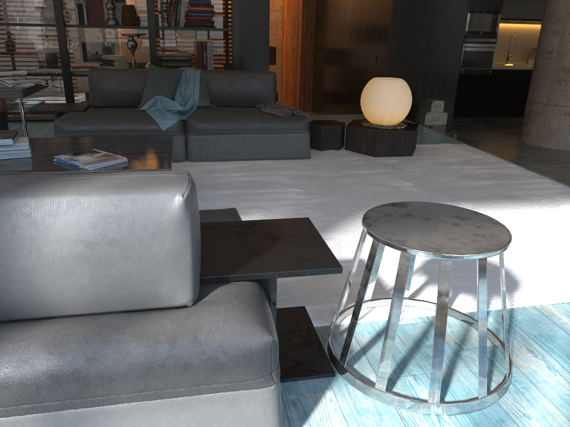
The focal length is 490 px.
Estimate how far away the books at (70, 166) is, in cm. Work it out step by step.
Endpoints: (54, 164), (128, 164)
True span ≈ 41.6 cm
Apparent span = 128 - 54 = 74 px
Distance from the camera = focal length × true span / apparent span = 490 × 41.6 / 74 = 275.5 cm
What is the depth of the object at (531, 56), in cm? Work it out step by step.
Endpoints: (533, 47), (529, 65)
True span ≈ 37.2 cm
Apparent span = √((533 - 529)² + (65 - 47)²) = 18 px
Distance from the camera = focal length × true span / apparent span = 490 × 37.2 / 18 = 1012.7 cm
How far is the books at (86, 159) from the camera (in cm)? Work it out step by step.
Endpoints: (54, 157), (127, 160)
True span ≈ 41.5 cm
Apparent span = √((127 - 54)² + (160 - 157)²) = 73 px
Distance from the camera = focal length × true span / apparent span = 490 × 41.5 / 73 = 278.6 cm
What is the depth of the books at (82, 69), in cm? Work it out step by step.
Endpoints: (70, 69), (98, 67)
True span ≈ 32.4 cm
Apparent span = √((98 - 70)² + (69 - 67)²) = 28 px
Distance from the camera = focal length × true span / apparent span = 490 × 32.4 / 28 = 567.0 cm
